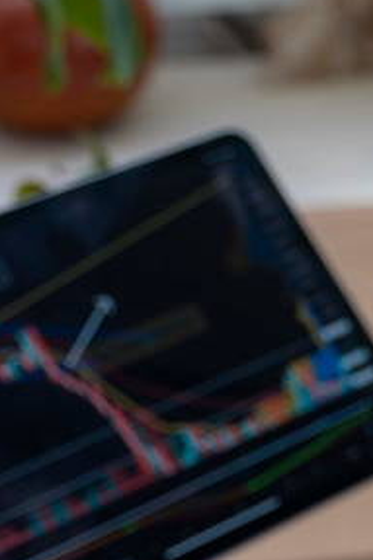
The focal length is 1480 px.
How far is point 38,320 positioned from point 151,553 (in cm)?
11

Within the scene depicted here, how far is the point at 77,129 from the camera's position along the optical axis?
143 centimetres

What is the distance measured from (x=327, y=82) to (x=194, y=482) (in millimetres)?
946

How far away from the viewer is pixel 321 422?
671 millimetres

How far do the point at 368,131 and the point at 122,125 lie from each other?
0.79 feet

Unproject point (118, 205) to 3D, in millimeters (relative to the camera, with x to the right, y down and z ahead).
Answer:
(-31, -34, 680)

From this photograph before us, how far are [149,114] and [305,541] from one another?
535 mm

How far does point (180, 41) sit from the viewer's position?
1592mm

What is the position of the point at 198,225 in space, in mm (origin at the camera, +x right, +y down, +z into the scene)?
(5, -25, 688)

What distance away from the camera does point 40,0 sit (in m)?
0.78

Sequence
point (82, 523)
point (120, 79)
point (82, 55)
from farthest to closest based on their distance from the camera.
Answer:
1. point (82, 55)
2. point (120, 79)
3. point (82, 523)

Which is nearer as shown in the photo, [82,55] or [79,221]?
[79,221]

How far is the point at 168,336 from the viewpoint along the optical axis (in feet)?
2.19

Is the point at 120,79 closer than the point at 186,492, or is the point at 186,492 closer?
the point at 186,492

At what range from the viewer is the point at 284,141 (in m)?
1.43

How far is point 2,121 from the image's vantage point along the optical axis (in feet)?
4.74

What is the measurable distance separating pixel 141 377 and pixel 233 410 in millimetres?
44

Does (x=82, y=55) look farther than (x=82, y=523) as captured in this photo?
Yes

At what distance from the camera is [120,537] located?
0.63 metres

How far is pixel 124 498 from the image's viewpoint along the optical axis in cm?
64

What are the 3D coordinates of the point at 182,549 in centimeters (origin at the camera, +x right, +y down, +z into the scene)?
(0, 12, 64)

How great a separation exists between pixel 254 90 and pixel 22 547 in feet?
3.17

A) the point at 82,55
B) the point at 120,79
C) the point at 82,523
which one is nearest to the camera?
the point at 82,523
